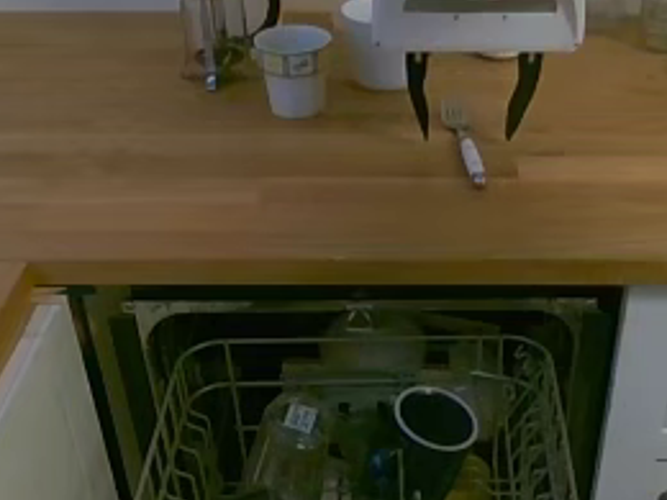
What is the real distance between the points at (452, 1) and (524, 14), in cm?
6.7
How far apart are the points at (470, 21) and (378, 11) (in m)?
0.09
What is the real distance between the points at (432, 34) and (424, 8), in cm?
2.5
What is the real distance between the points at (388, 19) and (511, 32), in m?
0.12
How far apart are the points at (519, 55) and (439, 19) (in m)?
0.09
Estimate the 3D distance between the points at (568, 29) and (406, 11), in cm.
15.1
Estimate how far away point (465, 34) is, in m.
0.95
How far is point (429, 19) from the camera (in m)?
0.94
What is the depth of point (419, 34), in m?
0.95
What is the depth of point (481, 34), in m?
0.95
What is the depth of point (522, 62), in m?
0.97
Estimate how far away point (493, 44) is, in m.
0.95
